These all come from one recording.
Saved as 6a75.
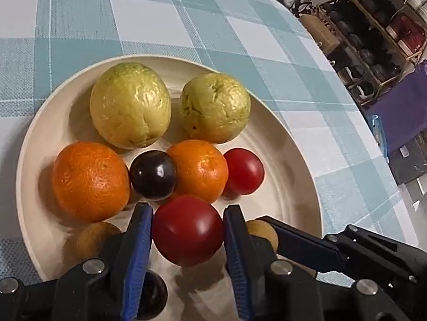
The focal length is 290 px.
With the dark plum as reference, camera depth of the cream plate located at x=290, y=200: farther.
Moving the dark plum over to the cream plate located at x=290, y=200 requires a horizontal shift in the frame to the right.
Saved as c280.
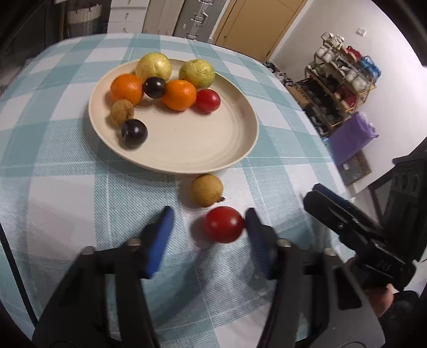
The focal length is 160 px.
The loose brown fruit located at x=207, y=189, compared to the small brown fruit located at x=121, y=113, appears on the right side in the image.
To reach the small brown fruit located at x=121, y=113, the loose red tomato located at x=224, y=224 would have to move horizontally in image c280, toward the left.
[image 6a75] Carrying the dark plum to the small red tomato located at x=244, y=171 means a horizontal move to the right in the frame.
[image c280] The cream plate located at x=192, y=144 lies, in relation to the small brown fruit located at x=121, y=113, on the right side of it in the image.
